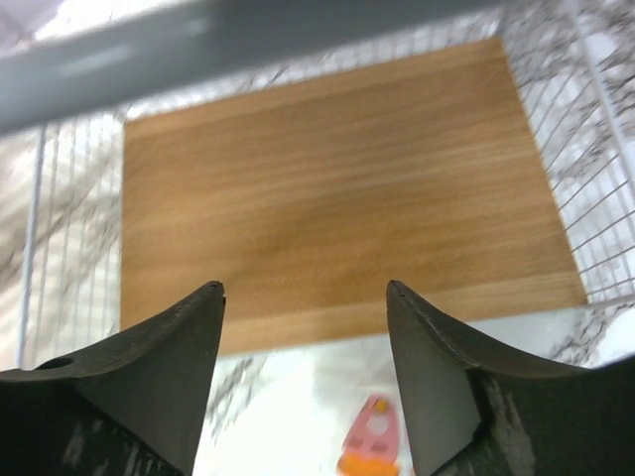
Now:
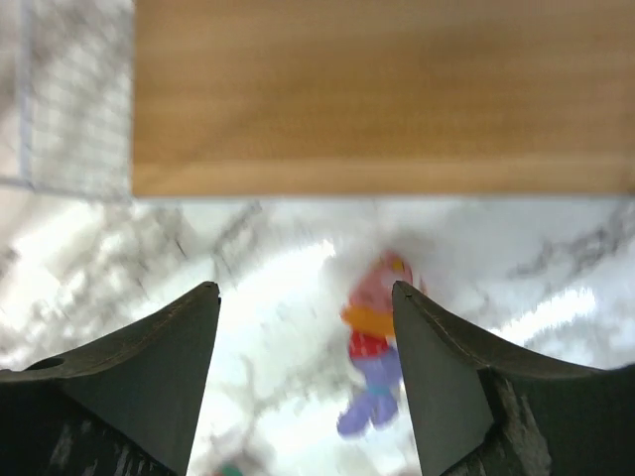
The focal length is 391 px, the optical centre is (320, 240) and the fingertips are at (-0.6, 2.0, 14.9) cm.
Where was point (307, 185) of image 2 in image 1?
[296, 335]
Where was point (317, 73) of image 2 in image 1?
[292, 233]
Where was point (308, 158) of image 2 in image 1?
[294, 309]
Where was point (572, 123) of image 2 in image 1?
[517, 251]
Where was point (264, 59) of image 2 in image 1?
[242, 225]
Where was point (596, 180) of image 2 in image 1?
[552, 296]
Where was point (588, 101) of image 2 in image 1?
[524, 232]
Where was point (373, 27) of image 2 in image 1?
[335, 189]
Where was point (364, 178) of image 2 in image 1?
[348, 321]
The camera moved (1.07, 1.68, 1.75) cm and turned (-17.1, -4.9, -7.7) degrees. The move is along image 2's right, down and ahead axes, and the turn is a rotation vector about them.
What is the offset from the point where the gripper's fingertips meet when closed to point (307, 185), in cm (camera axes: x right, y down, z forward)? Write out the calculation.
Same point in image 1: (296, 335)
Lens distortion: small
Without the rotation = (296, 335) rotated by (17.1, 4.9, 7.7) degrees = (325, 215)
Disparity in y = 215 − 185 = 30 px
Pixels from centre = 215 − 240 = -25 px
Depth = (focal length × move down − pixels from centre × move ahead) ÷ disparity = (391 × 1.68 − (-25) × 1.75) ÷ 30 = (656.88 − (-43.75)) ÷ 30 = 700.63 ÷ 30 = 23.4 cm
Right of the camera = (x − centre x) × depth ÷ focal length = (307 − 320) × 23.4 ÷ 391 = -0.8 cm
Down from the camera = (y − centre y) × depth ÷ focal length = (185 − 240) × 23.4 ÷ 391 = -3.3 cm
From the fingertips = (right, down, depth) − fingertips = (-0.8, -3.3, 23.4) − (-0.6, 2.0, 14.9) = (-0.2, -5.3, 8.5) cm
Between the fingers? no
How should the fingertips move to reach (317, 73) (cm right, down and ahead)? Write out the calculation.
Same point in image 1: (292, 233)
Lens distortion: small
Without the rotation = (292, 233) rotated by (17.1, 4.9, 7.7) degrees = (334, 111)
Disparity in y = 111 − 73 = 38 px
Pixels from centre = 111 − 240 = -129 px
Depth = (focal length × move down − pixels from centre × move ahead) ÷ disparity = (391 × 1.68 − (-129) × 1.75) ÷ 38 = (656.88 − (-225.75)) ÷ 38 = 882.63 ÷ 38 = 23.2 cm
Right of the camera = (x − centre x) × depth ÷ focal length = (317 − 320) × 23.2 ÷ 391 = -0.2 cm
Down from the camera = (y − centre y) × depth ÷ focal length = (73 − 240) × 23.2 ÷ 391 = -9.9 cm
From the fingertips = (right, down, depth) − fingertips = (-0.2, -9.9, 23.2) − (-0.6, 2.0, 14.9) = (0.4, -11.9, 8.3) cm
Between the fingers? no
